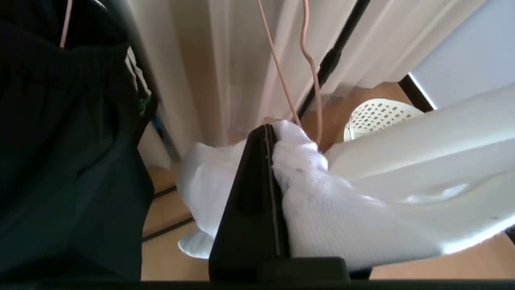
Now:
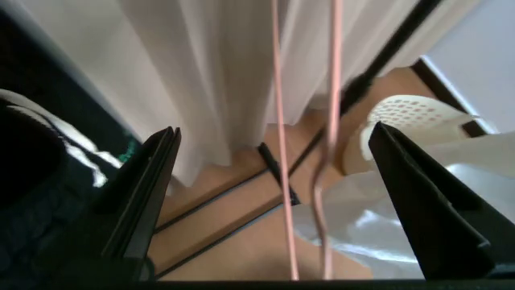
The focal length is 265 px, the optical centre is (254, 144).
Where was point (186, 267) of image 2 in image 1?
[175, 233]
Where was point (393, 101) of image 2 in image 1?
[375, 105]
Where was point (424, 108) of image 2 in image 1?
[402, 114]
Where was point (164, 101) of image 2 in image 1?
[179, 67]
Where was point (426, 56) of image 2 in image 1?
[412, 73]
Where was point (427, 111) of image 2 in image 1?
[405, 117]
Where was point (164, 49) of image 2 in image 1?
[186, 20]
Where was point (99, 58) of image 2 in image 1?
[140, 14]
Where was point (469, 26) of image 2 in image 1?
[448, 49]
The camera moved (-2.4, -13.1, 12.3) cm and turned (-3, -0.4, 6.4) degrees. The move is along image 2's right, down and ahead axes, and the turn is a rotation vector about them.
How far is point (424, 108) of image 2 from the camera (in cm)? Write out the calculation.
Match in image 1: (402, 114)
Lens distortion: small
With the camera's turn undone = (402, 114) rotated by (3, 0.4, -6.4) degrees = (401, 83)
Parallax in y = 83 − 108 = -25 px
Pixels from centre = 83 − 144 = -61 px
Depth = (focal length × move down − pixels from centre × move ahead) / parallax = (265 × (-13.1) − (-61) × 12.3) / (-25) = (-3471.5 − (-750.3)) / (-25) = -2721.2 / (-25) = 108.8 cm
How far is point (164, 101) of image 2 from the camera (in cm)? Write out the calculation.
Match in image 1: (179, 67)
Lens distortion: small
With the camera's turn undone = (179, 67) rotated by (3, 0.4, -6.4) degrees = (171, 61)
Parallax in y = 61 − 101 = -40 px
Pixels from centre = 61 − 144 = -83 px
Depth = (focal length × move down − pixels from centre × move ahead) / parallax = (265 × (-13.1) − (-83) × 12.3) / (-40) = (-3471.5 − (-1020.9)) / (-40) = -2450.6 / (-40) = 61.3 cm
